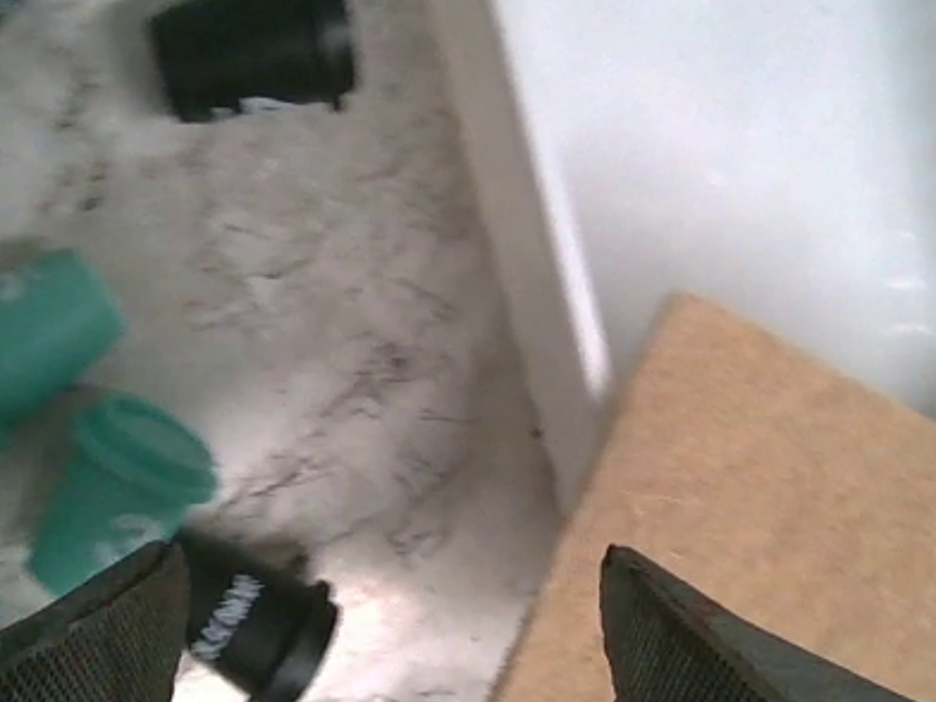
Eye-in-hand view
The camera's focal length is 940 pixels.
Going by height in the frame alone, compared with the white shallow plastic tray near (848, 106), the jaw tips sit lower.
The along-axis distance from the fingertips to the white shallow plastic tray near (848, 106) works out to 17 cm.
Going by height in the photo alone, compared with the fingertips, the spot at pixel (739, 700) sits lower.
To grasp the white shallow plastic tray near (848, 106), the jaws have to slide right.
